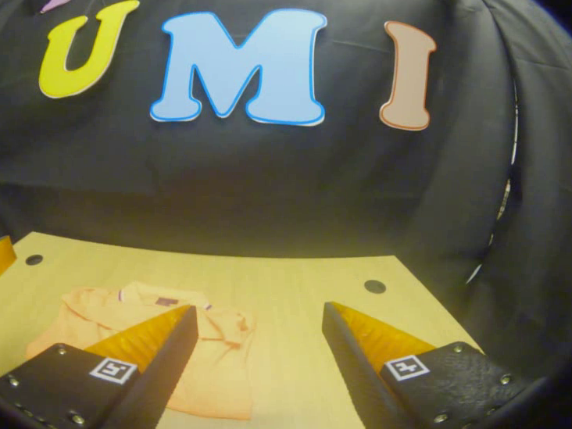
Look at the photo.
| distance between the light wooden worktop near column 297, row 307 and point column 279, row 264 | 6 inches |
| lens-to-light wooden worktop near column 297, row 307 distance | 18 inches |
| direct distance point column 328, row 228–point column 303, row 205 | 4 inches |
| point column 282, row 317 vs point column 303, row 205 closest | Point column 282, row 317 |
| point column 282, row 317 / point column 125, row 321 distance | 11 inches |
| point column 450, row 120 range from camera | 20 inches |
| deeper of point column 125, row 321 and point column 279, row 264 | Point column 279, row 264 |
